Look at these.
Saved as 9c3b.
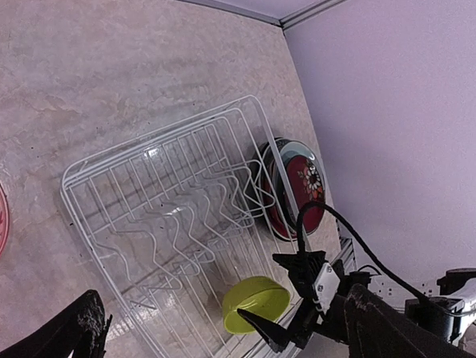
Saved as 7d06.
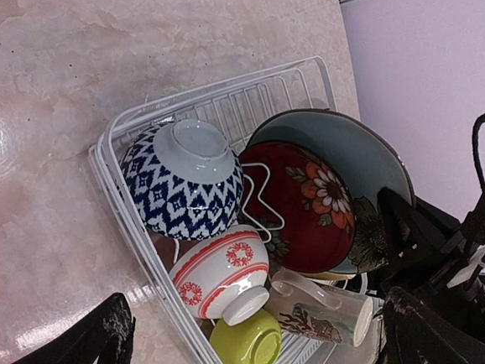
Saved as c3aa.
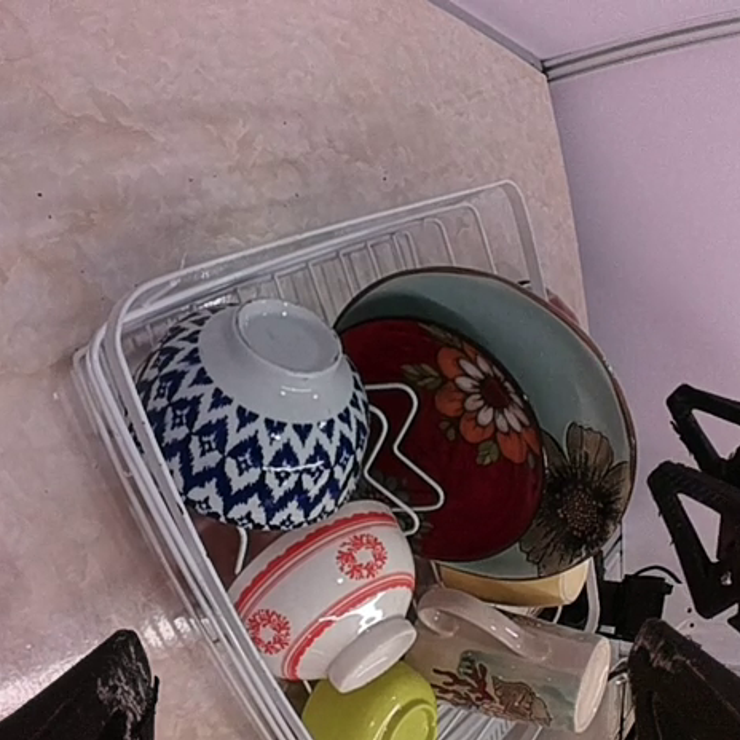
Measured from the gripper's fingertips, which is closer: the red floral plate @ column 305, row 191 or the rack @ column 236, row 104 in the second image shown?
The red floral plate
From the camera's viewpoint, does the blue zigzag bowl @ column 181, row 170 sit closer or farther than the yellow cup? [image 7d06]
Closer
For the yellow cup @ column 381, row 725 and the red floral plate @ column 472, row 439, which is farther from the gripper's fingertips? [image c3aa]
The yellow cup
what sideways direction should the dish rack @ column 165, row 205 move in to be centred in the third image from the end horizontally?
Right
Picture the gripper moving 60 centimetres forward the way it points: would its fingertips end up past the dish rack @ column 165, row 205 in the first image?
Yep
